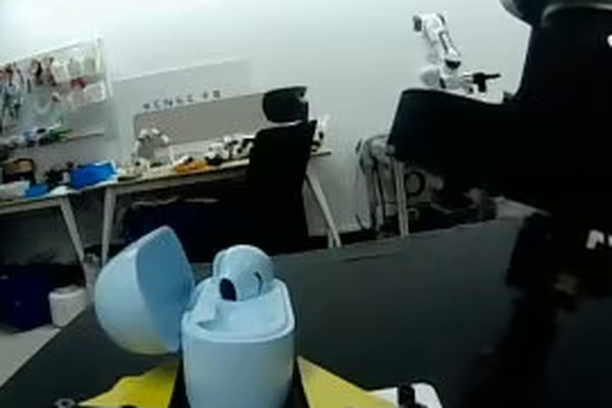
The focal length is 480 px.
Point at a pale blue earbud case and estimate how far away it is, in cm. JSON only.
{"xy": [236, 372], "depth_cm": 8.8}
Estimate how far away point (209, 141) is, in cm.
304.3
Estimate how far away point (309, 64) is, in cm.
297.6
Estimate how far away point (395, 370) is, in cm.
30.7
